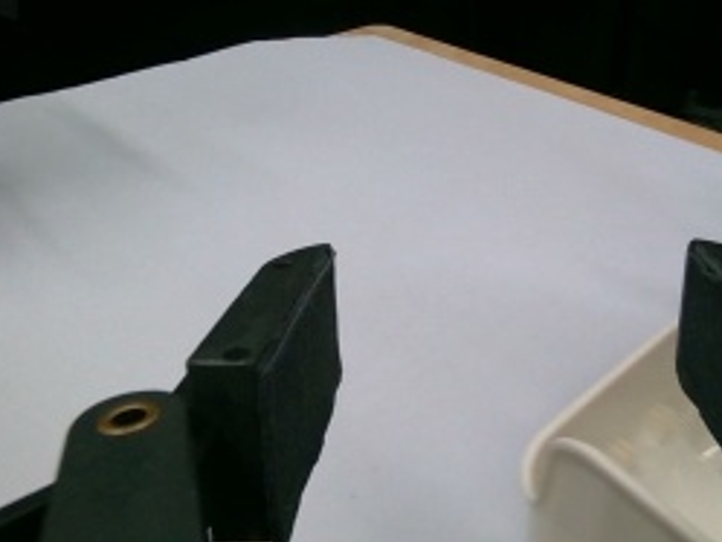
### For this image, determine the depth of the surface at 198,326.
The scene depth at the surface at 198,326 is 32cm.

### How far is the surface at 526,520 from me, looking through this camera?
Seen from the camera, the surface at 526,520 lies at a depth of 22cm.

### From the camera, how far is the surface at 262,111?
Looking through the camera, the surface at 262,111 is about 52cm away.

